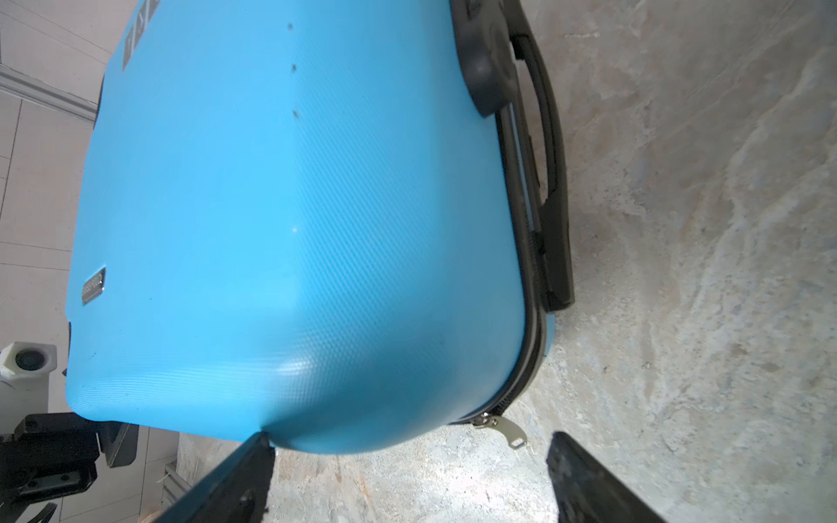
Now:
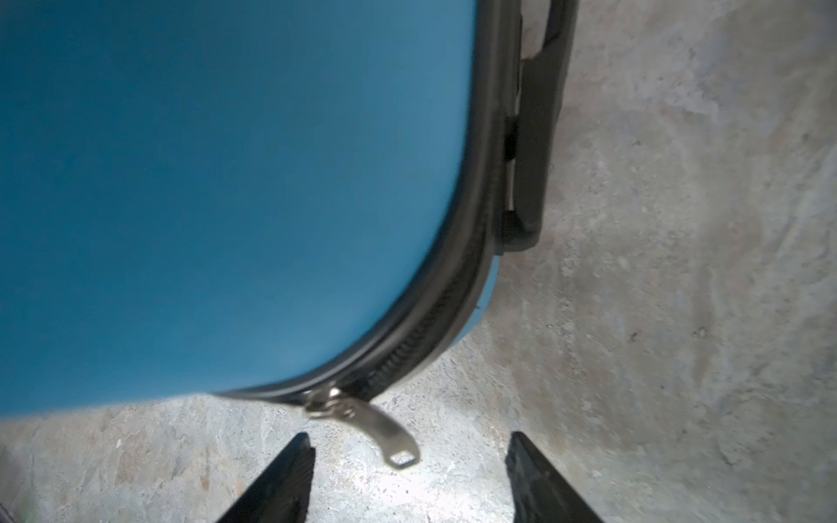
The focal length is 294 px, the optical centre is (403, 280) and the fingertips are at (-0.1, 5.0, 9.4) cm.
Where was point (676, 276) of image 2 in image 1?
[628, 328]
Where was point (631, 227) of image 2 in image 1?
[596, 295]
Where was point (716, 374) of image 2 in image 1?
[659, 393]
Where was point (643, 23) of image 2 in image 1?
[591, 150]
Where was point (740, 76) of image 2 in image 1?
[658, 188]
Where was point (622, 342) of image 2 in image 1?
[598, 374]
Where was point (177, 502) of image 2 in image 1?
[322, 491]
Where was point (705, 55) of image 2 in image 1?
[634, 173]
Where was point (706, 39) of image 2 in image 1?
[633, 162]
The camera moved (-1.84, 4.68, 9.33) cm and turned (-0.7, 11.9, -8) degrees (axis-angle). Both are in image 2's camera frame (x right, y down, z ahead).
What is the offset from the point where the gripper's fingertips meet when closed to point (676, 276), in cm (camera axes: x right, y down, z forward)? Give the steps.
In image 1: (628, 328)
Lens distortion: small
With the camera's turn undone = (628, 328) rotated by (0.7, -11.9, 8) degrees = (536, 342)
Disparity in x = 536 − 676 = -140 px
Pixels from centre = 536 − 403 = 133 px
Depth = (focal length × move right − pixels from centre × move ahead) / disparity = (294 × (-1.84) − 133 × 9.33) / (-140) = (-540.96 − 1240.89) / (-140) = -1781.85 / (-140) = 12.7 cm
Right of the camera = (x − centre x) × depth / focal length = (676 − 403) × 12.7 / 294 = 11.8 cm
Down from the camera = (y − centre y) × depth / focal length = (276 − 280) × 12.7 / 294 = -0.2 cm
From the fingertips = (right, down, depth) − fingertips = (11.8, -0.2, 12.7) − (-0.1, 5.0, 9.4) = (11.9, -5.2, 3.3) cm
Between the fingers? no
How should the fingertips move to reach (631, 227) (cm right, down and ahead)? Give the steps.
In image 1: (596, 295)
Lens distortion: small
With the camera's turn undone = (596, 295) rotated by (0.7, -11.9, 8) degrees = (515, 310)
Disparity in x = 515 − 631 = -116 px
Pixels from centre = 515 − 403 = 112 px
Depth = (focal length × move right − pixels from centre × move ahead) / disparity = (294 × (-1.84) − 112 × 9.33) / (-116) = (-540.96 − 1044.96) / (-116) = -1585.92 / (-116) = 13.7 cm
Right of the camera ≈ 10.7 cm
Down from the camera ≈ -2.3 cm
From the fingertips = (right, down, depth) − fingertips = (10.7, -2.3, 13.7) − (-0.1, 5.0, 9.4) = (10.8, -7.3, 4.3) cm
Between the fingers? no
